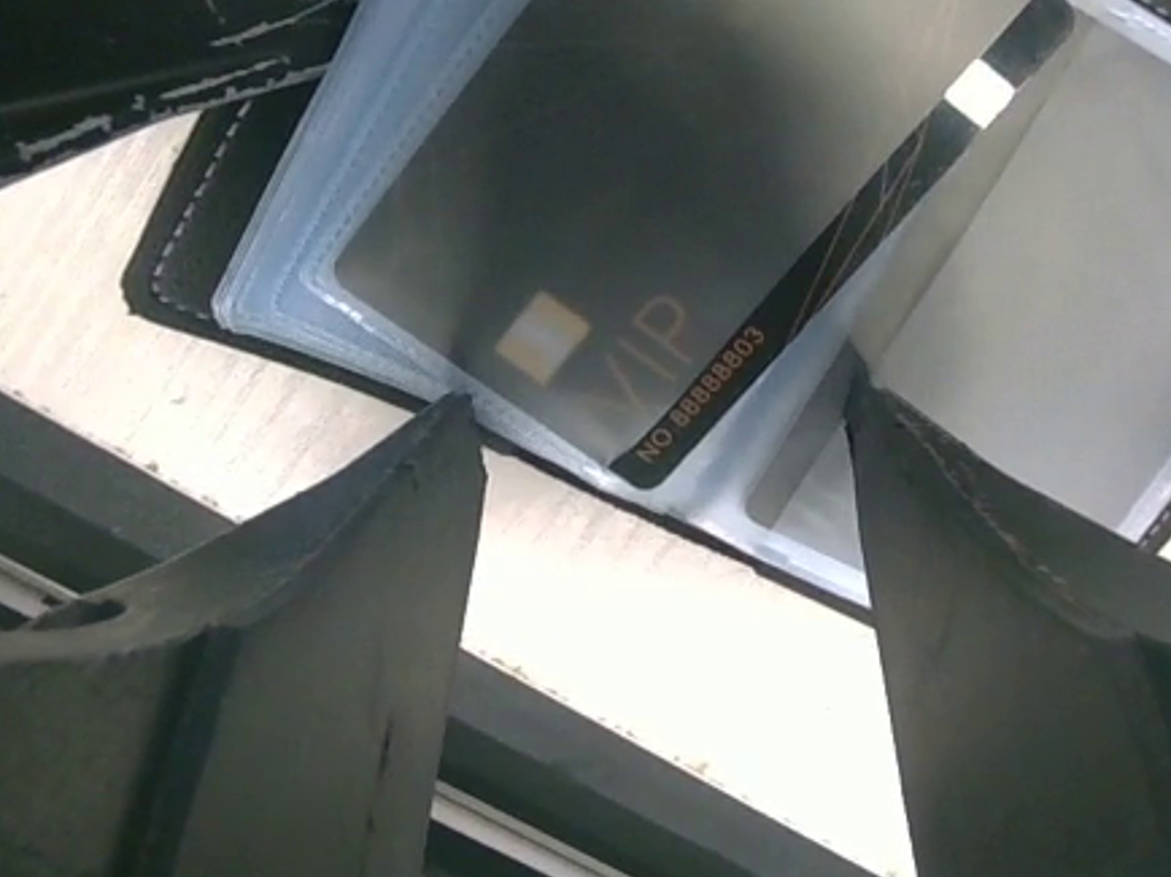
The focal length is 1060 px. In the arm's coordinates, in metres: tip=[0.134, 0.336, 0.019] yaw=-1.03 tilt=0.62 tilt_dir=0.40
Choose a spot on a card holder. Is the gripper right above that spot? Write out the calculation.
Card holder: at (1161, 249)
Spot straight below the gripper: (672, 405)
Offset right in the picture ≈ 0.074 m
Offset up in the picture ≈ 0.018 m
Picture right, in the arm's axes = (cos(yaw), sin(yaw)) = (cos(-1.03), sin(-1.03)) = (0.515, -0.857)
Picture up, in the arm's axes = (-sin(yaw), cos(yaw)) = (0.857, 0.515)
Move = offset right × picture right + offset up × picture up = 0.074 × (0.515, -0.857) + 0.018 × (0.857, 0.515) = (0.054, -0.054) m
New position = tip + move = (0.134, 0.336) + (0.054, -0.054) = (0.188, 0.282) m
Length of the move = √(0.054² + (-0.054)²) = 0.076 m
Lined up (within 0.02 m)? 0.076 ≥ 0.02, so no
